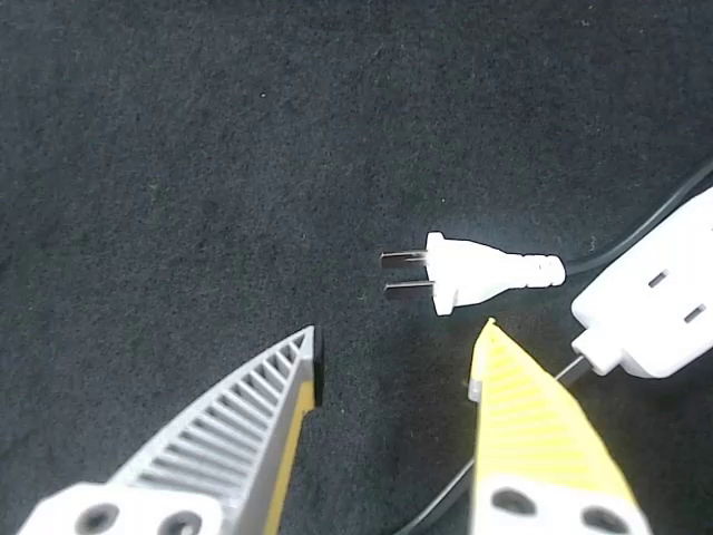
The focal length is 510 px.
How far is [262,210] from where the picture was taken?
0.173 metres

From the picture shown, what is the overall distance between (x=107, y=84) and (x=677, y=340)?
204mm

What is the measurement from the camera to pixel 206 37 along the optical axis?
190 mm

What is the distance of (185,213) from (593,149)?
0.136 metres

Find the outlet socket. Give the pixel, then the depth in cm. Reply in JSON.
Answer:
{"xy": [652, 300], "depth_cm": 12.9}

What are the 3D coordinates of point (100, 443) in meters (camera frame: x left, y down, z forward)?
(0.079, 0.059, 0.165)

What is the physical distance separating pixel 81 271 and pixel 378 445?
118mm

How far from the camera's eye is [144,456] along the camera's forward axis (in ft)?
0.277

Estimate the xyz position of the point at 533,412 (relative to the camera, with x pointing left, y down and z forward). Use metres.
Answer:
(-0.036, 0.029, 0.098)

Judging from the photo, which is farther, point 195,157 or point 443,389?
point 195,157

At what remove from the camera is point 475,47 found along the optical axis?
0.566 ft

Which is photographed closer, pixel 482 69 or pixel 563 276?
pixel 563 276

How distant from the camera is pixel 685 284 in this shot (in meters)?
0.127

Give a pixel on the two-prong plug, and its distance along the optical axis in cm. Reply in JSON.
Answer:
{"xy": [474, 274], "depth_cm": 14.5}

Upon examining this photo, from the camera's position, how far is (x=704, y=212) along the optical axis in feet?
0.426

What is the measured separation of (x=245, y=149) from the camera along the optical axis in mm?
178

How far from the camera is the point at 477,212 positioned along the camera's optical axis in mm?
161

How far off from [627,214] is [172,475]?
14.3cm

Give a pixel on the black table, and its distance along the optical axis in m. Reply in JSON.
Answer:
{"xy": [166, 133], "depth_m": 0.185}
